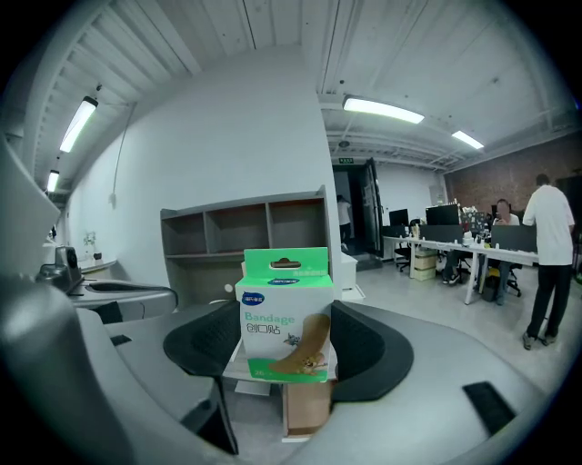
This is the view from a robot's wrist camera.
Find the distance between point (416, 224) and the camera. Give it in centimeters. Looks like 199.8 cm.
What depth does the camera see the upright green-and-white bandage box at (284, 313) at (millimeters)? 82 mm.
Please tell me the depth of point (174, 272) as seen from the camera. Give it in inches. Maybe 25.3 in.
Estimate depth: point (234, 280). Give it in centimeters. It's 72.2 cm away.
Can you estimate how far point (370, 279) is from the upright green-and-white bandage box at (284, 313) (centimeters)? The distance is about 288.6 cm.
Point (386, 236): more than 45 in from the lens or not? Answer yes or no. Yes.
